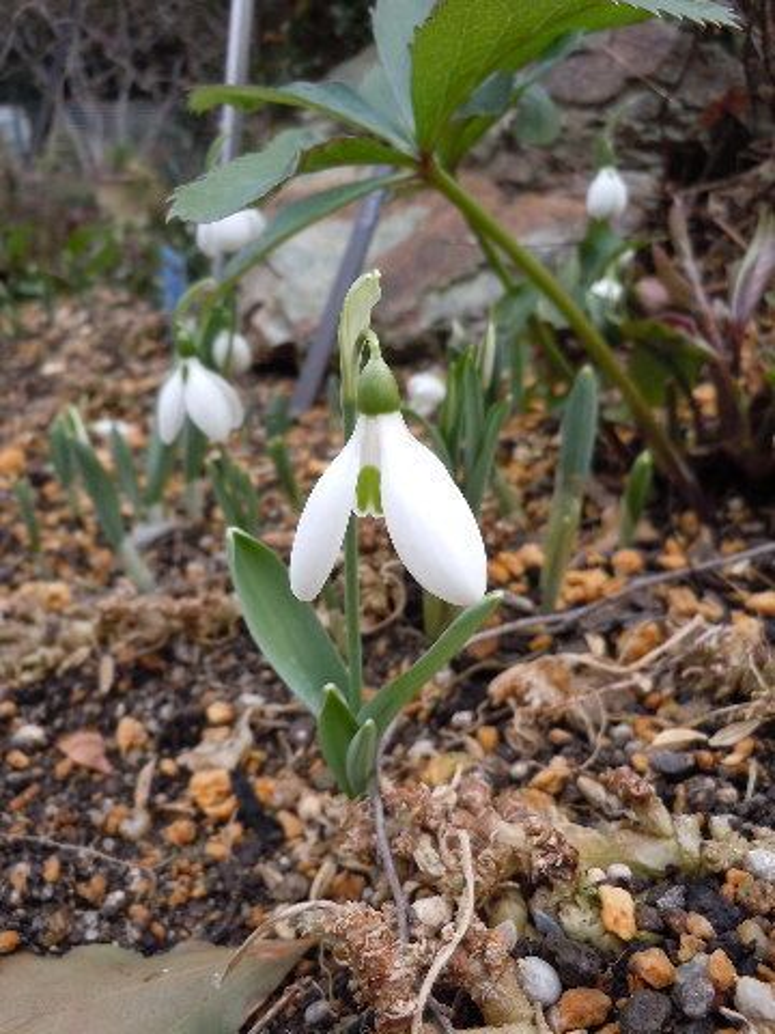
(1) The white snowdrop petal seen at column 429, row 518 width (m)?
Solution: 0.010
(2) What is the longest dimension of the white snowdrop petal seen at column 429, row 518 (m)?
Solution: 0.025
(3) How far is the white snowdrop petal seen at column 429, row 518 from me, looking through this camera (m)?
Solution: 0.200
